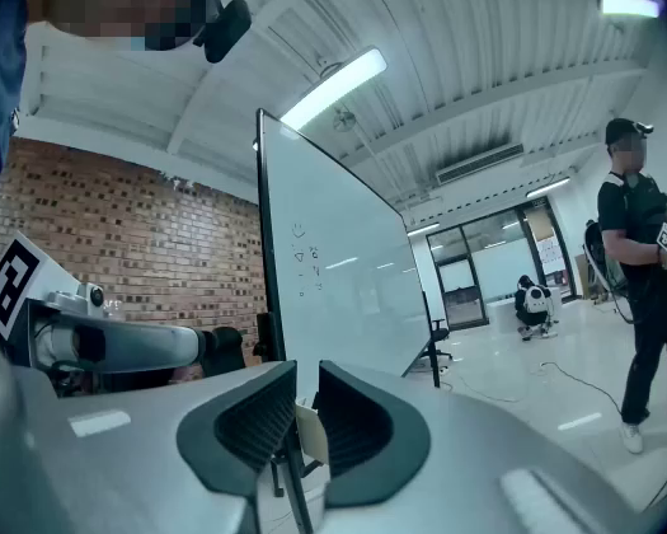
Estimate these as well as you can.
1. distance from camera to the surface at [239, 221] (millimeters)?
1557 millimeters
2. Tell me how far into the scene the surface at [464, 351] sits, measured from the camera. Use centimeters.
231.3 centimeters
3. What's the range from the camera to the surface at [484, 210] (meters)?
3.209 meters
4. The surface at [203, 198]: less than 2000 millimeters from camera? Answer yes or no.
Yes
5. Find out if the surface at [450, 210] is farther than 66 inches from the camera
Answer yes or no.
Yes
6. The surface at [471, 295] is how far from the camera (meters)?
3.384 meters
